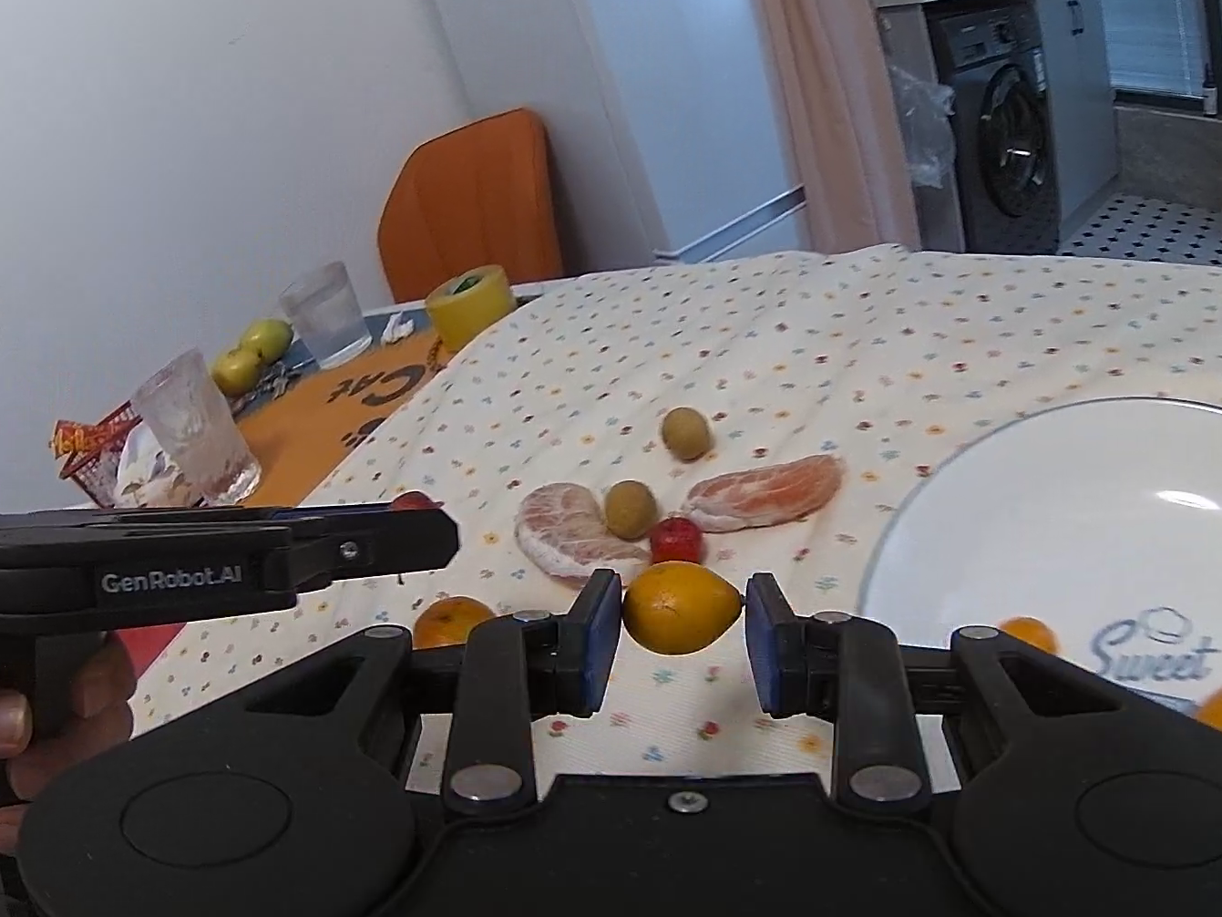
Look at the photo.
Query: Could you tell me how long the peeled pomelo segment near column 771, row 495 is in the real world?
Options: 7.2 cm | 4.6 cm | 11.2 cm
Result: 7.2 cm
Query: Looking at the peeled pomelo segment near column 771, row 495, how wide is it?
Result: 2.5 cm
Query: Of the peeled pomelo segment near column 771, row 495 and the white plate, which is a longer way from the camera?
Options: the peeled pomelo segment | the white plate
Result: the peeled pomelo segment
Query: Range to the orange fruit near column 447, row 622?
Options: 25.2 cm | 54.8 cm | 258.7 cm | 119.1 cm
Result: 25.2 cm
